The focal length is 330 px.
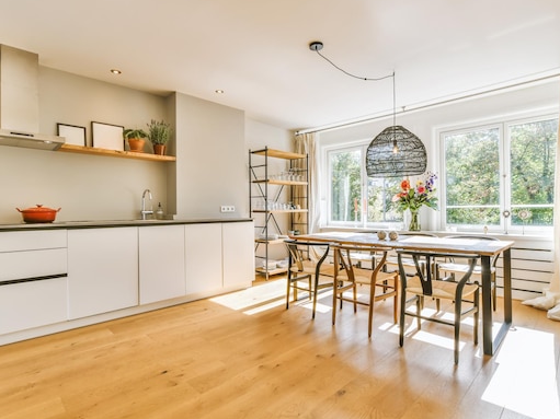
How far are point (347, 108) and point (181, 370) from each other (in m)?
3.99

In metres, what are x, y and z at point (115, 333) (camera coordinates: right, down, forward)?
(-1.45, 1.09, 2.88)

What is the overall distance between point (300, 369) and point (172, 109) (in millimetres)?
3374

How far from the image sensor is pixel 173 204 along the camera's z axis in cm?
409

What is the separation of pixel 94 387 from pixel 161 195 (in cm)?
260

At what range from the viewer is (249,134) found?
5.34 metres

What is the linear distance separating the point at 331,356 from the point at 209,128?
326cm

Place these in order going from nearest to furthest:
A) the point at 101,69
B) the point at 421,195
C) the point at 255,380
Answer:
the point at 255,380 → the point at 101,69 → the point at 421,195

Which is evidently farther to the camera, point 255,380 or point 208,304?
point 208,304

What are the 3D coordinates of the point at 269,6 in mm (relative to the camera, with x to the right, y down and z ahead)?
(-78, -1462, 2354)

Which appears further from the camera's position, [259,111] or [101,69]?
[259,111]

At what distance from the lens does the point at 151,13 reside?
245 centimetres

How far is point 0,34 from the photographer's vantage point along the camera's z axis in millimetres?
2712

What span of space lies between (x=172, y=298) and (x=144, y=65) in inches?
96.6

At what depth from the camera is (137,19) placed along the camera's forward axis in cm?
251

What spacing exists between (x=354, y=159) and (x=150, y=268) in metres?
3.80

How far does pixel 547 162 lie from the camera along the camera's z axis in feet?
12.4

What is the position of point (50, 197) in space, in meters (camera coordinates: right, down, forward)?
(-2.34, -0.12, 3.35)

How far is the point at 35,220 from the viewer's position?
9.72ft

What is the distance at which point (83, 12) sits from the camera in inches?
95.7

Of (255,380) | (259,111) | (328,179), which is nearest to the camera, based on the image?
(255,380)

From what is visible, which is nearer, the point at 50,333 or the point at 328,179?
the point at 50,333

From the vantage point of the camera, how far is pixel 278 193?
584 cm
